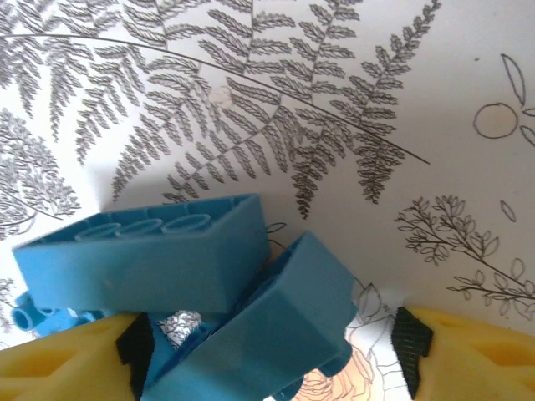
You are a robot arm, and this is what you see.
What direction, left or right, puts the gripper in line with the blue lego at column 170, row 258?

left

